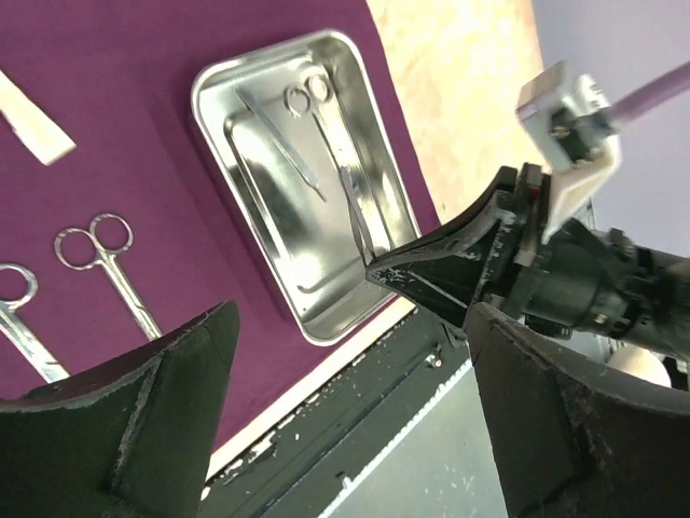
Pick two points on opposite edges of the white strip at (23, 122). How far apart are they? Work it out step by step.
Actual size: about 2.1 cm
Edge pixels: (14, 132), (37, 108)
Size in the image = sqrt((37 - 14)^2 + (132 - 108)^2) = 33 px
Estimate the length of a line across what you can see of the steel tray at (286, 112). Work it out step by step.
Actual size: about 24.5 cm
Edge pixels: (265, 49), (356, 324)
Size in the image = sqrt((356 - 265)^2 + (324 - 49)^2) = 290 px
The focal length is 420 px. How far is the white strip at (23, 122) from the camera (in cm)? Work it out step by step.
Depth = focal length * actual size / size in the image = 420 * 2.1 / 33 = 26.7 cm
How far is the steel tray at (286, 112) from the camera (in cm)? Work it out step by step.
Depth = focal length * actual size / size in the image = 420 * 24.5 / 290 = 35.5 cm
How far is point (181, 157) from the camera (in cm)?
32.4
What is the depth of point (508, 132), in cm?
57.8
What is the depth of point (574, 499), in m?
0.08
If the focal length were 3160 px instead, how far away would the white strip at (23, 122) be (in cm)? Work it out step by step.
Depth = focal length * actual size / size in the image = 3160 * 2.1 / 33 = 201.1 cm
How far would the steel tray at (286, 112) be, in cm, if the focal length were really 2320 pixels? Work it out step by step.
Depth = focal length * actual size / size in the image = 2320 * 24.5 / 290 = 196.0 cm
